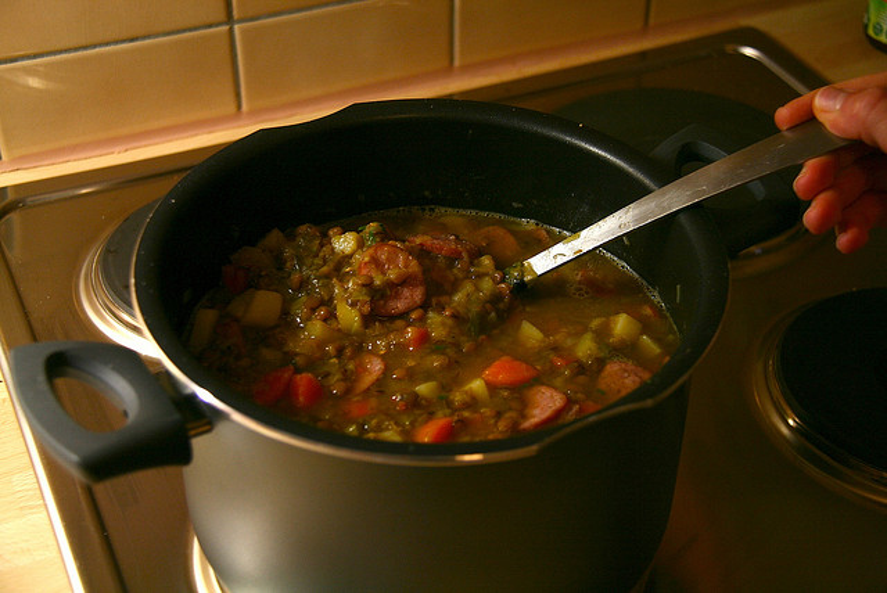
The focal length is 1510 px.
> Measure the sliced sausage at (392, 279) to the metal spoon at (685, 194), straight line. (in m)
approx 0.138 meters
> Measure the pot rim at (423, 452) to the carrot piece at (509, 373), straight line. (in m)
approx 0.153 meters
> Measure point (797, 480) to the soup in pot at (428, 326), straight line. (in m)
approx 0.177 meters
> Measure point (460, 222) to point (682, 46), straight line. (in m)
approx 0.265 meters
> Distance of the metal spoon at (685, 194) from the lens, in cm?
Estimated at 61.5 centimeters.
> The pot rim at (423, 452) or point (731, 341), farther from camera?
It would be point (731, 341).
